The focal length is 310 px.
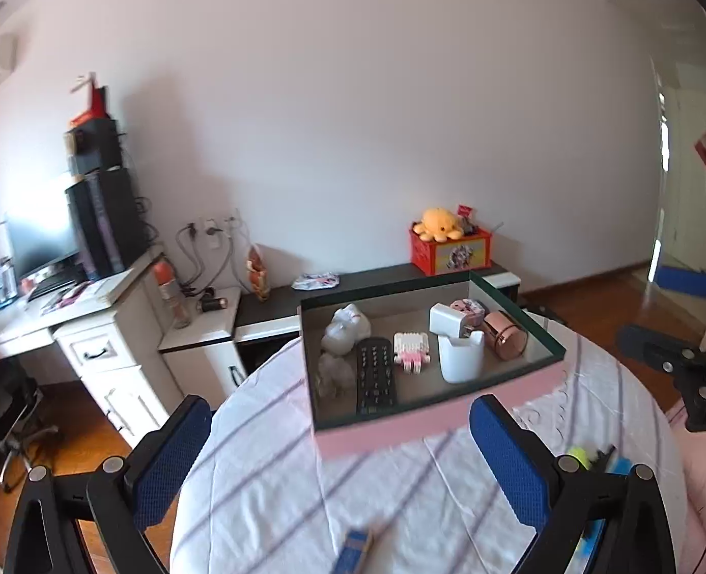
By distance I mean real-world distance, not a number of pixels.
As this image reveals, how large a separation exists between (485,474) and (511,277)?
118.6 centimetres

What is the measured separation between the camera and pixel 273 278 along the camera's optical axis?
54.32 inches

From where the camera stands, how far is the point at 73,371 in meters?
1.299

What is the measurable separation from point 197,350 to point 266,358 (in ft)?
0.875

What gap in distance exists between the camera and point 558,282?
1.802m

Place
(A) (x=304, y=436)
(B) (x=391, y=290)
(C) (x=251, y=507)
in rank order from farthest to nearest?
1. (B) (x=391, y=290)
2. (A) (x=304, y=436)
3. (C) (x=251, y=507)

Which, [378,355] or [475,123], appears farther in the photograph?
[475,123]

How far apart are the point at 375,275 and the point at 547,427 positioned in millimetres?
1148

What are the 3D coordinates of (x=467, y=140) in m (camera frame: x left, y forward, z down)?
(-0.547, 1.308, -0.701)

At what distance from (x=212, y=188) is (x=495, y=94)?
140.0 centimetres

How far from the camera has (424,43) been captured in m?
1.080

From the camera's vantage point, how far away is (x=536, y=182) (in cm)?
146.9

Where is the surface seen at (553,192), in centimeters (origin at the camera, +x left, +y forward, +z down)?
(-117.8, 151.6, -57.2)

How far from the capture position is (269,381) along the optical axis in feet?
1.233

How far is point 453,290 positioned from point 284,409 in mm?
319

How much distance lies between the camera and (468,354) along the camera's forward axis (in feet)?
1.054

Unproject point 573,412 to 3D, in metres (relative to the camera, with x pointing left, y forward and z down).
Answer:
(-0.249, 0.265, 0.133)

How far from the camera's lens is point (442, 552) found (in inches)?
6.67

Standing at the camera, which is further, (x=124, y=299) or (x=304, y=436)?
(x=124, y=299)

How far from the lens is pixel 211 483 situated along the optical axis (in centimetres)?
24.0

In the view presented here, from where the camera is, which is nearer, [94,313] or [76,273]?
[94,313]

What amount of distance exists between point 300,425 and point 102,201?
1.001 m

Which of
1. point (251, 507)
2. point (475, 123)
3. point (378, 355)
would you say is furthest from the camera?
point (475, 123)
